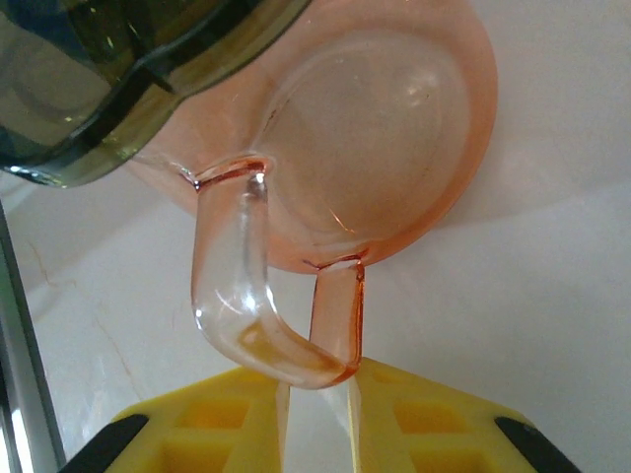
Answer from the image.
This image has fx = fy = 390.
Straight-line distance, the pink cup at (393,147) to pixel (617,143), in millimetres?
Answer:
59
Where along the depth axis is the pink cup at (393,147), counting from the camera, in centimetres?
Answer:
12.2
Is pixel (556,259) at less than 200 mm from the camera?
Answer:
yep
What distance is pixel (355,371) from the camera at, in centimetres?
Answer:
8.3
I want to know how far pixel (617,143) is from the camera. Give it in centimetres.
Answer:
10.1
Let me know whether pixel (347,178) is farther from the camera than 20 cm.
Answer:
nope
